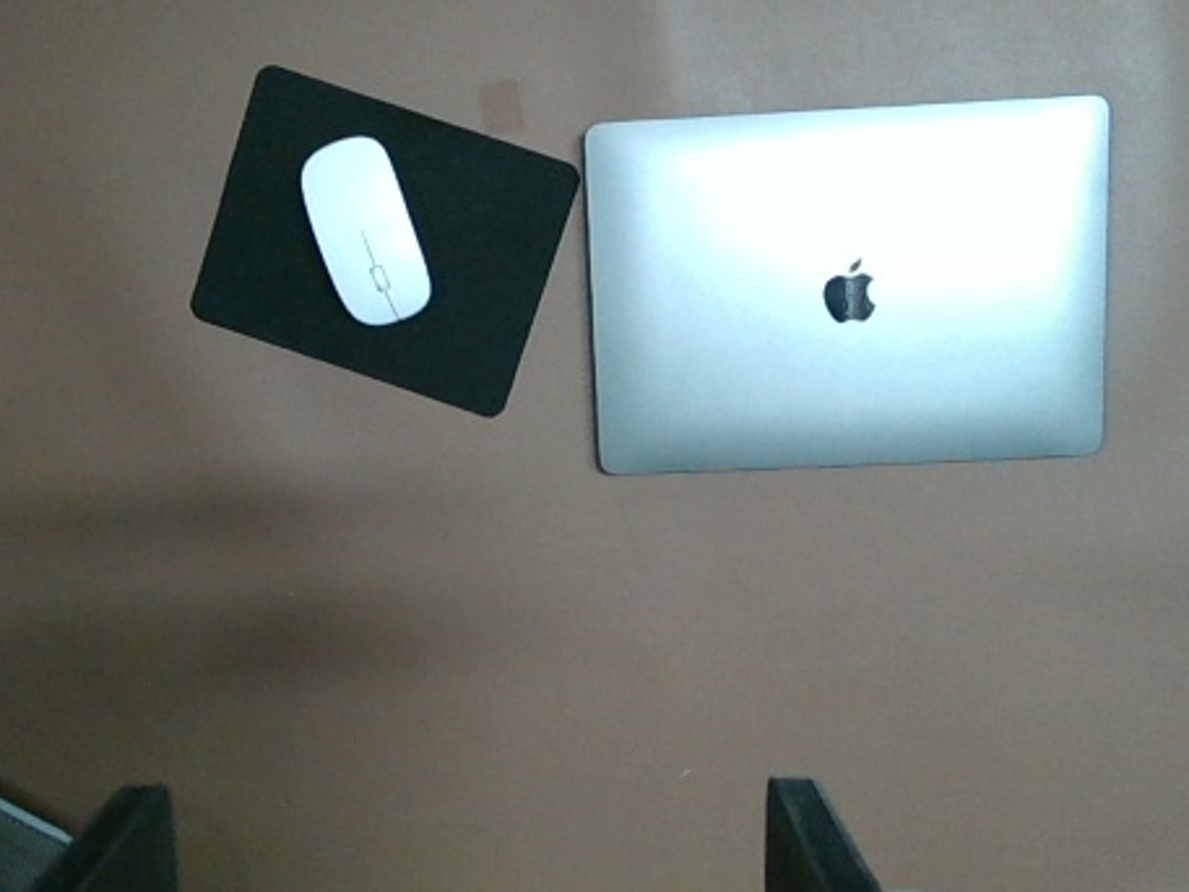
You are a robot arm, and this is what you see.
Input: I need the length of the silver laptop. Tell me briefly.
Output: Around 29.9 cm, longest side.
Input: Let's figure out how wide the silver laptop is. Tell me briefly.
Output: About 20.8 cm, judging by the image.
